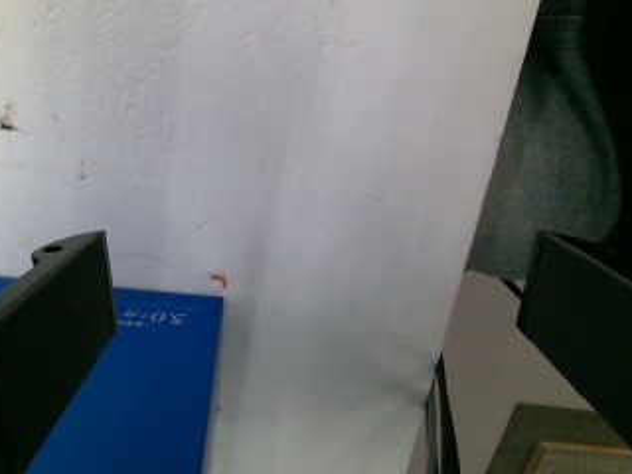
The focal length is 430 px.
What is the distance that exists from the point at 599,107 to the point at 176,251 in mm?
293

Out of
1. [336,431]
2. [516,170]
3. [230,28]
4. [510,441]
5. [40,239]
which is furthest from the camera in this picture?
[510,441]

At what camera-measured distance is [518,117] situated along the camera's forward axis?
320 mm

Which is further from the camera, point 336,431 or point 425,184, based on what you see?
point 336,431

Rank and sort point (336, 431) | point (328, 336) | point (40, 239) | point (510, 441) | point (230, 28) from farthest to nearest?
point (510, 441) > point (336, 431) > point (328, 336) > point (40, 239) > point (230, 28)

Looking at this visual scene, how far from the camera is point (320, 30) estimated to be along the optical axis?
0.21 meters

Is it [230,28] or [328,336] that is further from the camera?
[328,336]

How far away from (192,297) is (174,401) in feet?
0.27

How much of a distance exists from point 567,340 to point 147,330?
176 millimetres

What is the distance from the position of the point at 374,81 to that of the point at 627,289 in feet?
0.55

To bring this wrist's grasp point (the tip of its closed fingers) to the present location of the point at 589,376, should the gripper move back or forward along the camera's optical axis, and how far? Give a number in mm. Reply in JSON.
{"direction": "back", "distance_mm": 28}

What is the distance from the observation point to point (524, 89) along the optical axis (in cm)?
32.2

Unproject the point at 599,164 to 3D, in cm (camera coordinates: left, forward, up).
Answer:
(-19.8, 31.7, 5.1)

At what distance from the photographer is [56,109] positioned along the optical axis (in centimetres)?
20.0

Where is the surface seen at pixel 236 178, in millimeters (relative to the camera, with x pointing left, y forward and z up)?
(43, 225, 31)

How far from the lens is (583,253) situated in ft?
0.28

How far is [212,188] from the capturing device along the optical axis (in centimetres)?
22.5

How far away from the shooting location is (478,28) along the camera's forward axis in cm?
21.7

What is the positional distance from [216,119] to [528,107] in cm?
23.2

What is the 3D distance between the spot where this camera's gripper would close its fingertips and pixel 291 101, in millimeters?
128

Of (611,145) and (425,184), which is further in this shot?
(611,145)

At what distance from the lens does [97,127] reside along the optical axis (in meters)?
0.20

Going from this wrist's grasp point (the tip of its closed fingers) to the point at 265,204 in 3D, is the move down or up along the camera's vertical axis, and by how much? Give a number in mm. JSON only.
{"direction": "up", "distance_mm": 24}

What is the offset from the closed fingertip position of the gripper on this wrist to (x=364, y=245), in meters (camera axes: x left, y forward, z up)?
(-0.027, 0.136, 0.001)

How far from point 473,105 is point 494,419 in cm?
112.0

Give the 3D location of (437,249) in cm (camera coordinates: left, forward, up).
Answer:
(-7.0, 25.7, -0.7)

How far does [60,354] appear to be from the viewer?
0.237 ft
